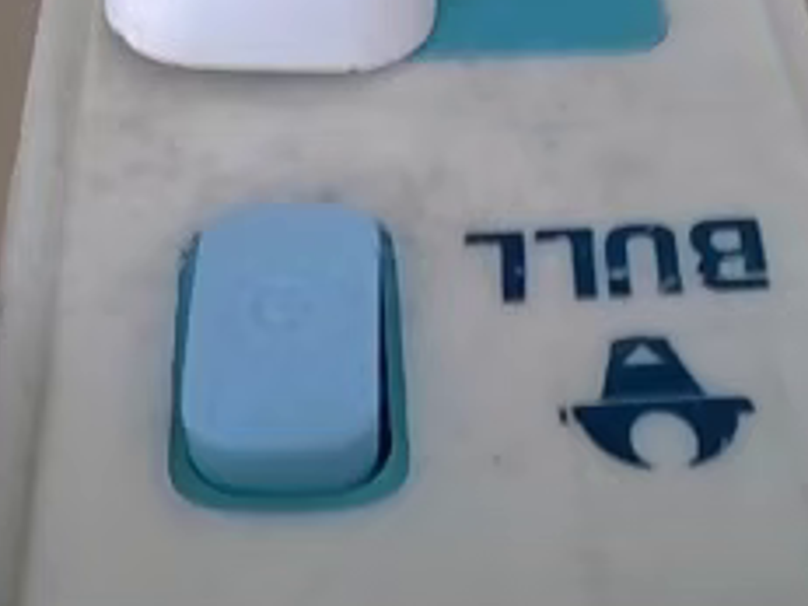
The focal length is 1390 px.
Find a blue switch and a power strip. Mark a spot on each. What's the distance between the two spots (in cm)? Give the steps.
Blue switch: pixel (285, 281), depth ≈ 8.0 cm
Power strip: pixel (673, 569), depth ≈ 7.1 cm
Offset across the image ≈ 2.5 cm
Depth offset = 8.0 − 7.1 = 0.9 cm
Total distance = √(offset across the image² + depth offset²) = √(2.5² + 0.9²) = 2.7 cm
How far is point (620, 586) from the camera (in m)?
0.070
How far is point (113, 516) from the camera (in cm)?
7.3
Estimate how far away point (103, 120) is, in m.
0.092
